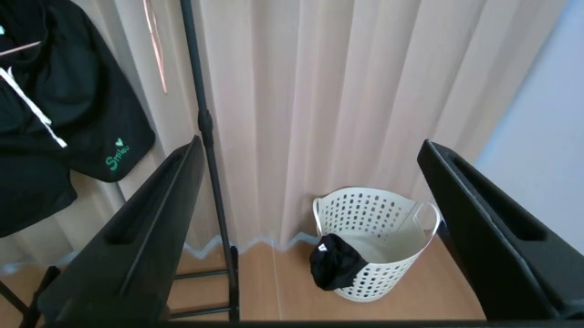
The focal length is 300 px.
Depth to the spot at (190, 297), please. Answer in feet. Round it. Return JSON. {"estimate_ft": 4}
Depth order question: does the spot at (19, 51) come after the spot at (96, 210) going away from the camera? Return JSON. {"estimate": false}
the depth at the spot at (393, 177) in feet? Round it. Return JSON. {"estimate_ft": 4}
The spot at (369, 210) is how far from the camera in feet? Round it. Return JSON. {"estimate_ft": 4}
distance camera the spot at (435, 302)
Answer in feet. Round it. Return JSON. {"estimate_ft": 4}
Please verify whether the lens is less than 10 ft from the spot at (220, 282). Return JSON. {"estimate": true}
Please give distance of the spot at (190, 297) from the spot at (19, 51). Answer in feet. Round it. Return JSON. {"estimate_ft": 3}
